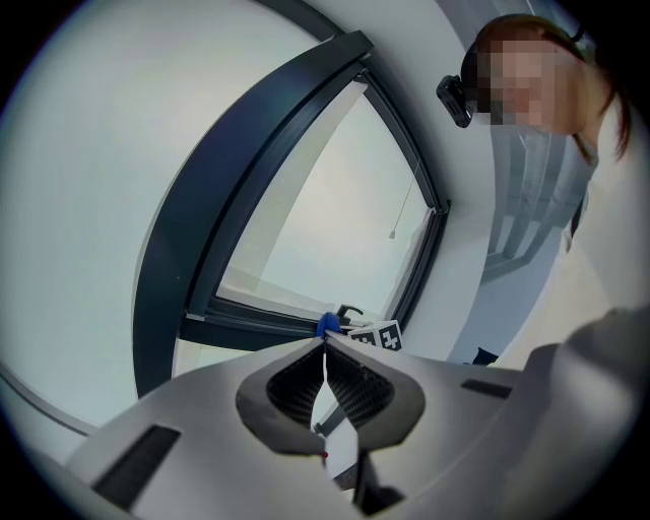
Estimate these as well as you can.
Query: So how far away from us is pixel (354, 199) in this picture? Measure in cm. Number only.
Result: 45.6
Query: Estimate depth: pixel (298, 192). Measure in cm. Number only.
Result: 34.9
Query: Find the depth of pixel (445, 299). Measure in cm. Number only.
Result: 62.5
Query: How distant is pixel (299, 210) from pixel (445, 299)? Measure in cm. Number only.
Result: 76.8
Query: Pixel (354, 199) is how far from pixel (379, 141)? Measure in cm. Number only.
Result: 26.1
